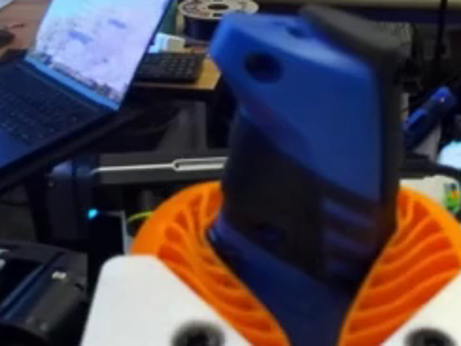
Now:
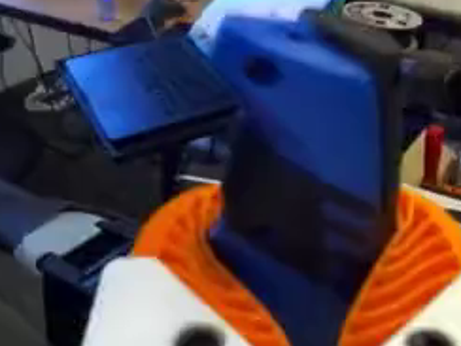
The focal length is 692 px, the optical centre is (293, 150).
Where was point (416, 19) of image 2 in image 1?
[252, 6]
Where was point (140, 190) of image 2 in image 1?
[1, 235]
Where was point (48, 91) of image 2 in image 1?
out of view
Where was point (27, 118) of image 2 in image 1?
out of view
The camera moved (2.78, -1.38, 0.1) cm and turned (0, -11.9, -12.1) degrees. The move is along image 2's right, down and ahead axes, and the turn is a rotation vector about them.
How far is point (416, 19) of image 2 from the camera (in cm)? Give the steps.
In image 1: (252, 6)
Lens distortion: small
With the camera's turn undone = (252, 6) rotated by (0, 11.9, 12.1) degrees = (427, 14)
Shift in x = 427 - 416 = 11 px
Pixels from centre = 427 - 293 = 134 px
Depth = (focal length * move right - pixels from centre * move ahead) / shift = (692 * 2.78 - 134 * 0.1) / 11 = (1923.76 - 13.4) / 11 = 1910.36 / 11 = 173.7 cm
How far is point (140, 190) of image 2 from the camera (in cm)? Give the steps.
In image 1: (1, 235)
Lens distortion: small
With the camera's turn undone = (1, 235) rotated by (0, 11.9, 12.1) degrees = (147, 185)
Shift in x = 147 - 140 = 7 px, too small to triangulate
Depth by eye ≈ 241.1 cm
